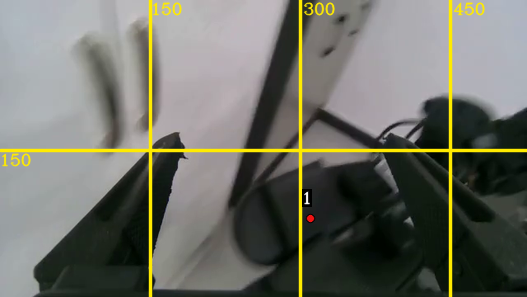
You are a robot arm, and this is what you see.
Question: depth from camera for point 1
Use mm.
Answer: 299 mm

